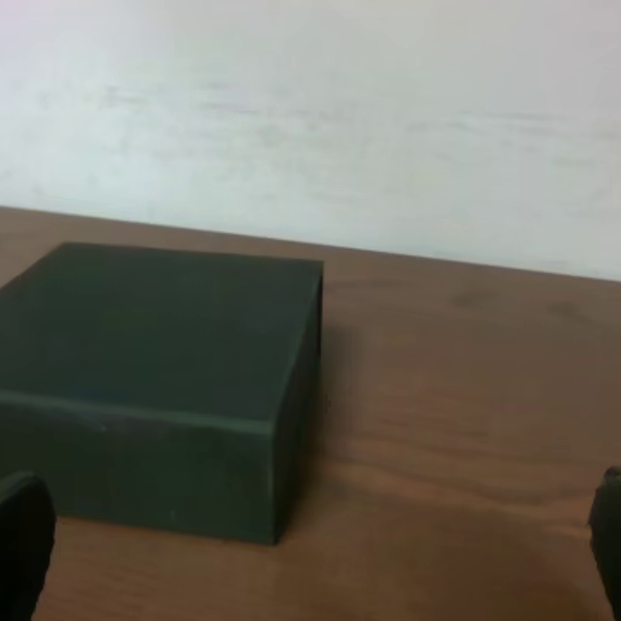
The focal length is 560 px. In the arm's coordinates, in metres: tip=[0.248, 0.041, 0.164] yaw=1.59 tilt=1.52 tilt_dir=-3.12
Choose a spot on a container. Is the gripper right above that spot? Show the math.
Container: at (125, 380)
Where the gripper would land: below the image
Gap right in the image: about -0.098 m
Gap up in the image: about 0.162 m
Image right, in the arm's axes = (cos(yaw), sin(yaw)) = (cos(1.59), sin(1.59)) = (-0.019, 1.000)
Image up, in the arm's axes = (-sin(yaw), cos(yaw)) = (-1.000, -0.019)
Move = gap right * image right + gap up * image up = -0.098 * (-0.019, 1.000) + 0.162 * (-1.000, -0.019) = (-0.160, -0.101) m
Target = tip + move = (0.248, 0.041) + (-0.160, -0.101) = (0.088, -0.060) m
Distance to move = sqrt((-0.160)^2 + (-0.101)^2) = 0.189 m
Lined up (within 0.02 m)? 0.189 >= 0.02, so no
